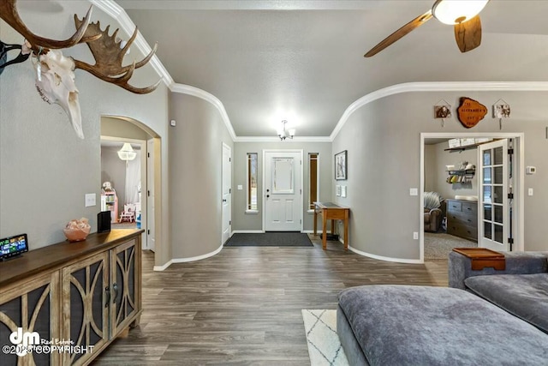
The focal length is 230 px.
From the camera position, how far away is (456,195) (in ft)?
20.2

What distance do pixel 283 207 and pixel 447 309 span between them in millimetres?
4752

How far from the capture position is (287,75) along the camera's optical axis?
3.44 m

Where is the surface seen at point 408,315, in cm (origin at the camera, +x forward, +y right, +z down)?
(137, 80, 79)

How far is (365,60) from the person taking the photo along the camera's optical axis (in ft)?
10.1

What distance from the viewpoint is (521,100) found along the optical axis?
357 cm

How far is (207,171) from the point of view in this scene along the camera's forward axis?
4059mm

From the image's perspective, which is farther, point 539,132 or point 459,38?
point 539,132

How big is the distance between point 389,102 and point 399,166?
108 cm

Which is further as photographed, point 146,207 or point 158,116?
point 146,207

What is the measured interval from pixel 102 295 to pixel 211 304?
1126 mm

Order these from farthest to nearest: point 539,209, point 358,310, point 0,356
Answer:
point 539,209 → point 358,310 → point 0,356

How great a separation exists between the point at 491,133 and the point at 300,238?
12.6 ft

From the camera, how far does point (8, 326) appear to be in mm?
1040

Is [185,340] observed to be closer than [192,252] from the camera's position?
Yes

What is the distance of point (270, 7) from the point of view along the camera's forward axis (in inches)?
82.7

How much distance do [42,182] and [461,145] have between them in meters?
7.33

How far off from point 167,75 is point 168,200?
73.3 inches

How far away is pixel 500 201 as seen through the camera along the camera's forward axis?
12.5 ft

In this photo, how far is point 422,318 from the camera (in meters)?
1.35

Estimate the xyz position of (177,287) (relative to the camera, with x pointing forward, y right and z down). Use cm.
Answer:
(287, -120, 130)

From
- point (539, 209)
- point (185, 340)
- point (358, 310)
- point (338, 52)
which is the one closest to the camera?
point (358, 310)

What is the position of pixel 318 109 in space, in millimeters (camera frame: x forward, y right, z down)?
(4617, 901, -1476)
